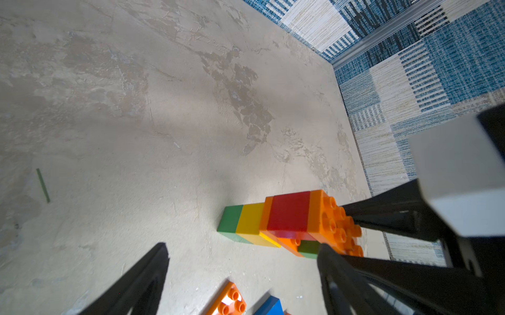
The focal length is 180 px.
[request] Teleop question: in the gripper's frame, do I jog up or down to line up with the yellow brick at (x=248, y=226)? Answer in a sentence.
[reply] To aim directly at the yellow brick at (x=248, y=226), the end effector must shift, in its own frame, down.
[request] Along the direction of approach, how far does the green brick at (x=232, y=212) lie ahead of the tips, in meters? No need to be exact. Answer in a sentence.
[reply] The gripper's remaining advance to be level with the green brick at (x=232, y=212) is 0.10 m.
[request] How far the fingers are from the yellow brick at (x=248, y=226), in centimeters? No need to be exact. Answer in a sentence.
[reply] From the fingertips, the distance to the yellow brick at (x=248, y=226) comes to 9 cm.
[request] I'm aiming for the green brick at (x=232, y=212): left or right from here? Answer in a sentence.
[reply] For alignment with the green brick at (x=232, y=212), the direction of travel is left.
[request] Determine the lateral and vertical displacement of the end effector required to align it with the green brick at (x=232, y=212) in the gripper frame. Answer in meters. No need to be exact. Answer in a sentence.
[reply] To line the gripper up with the green brick at (x=232, y=212) in its own frame, it should move 0.01 m to the left and 0.07 m down.
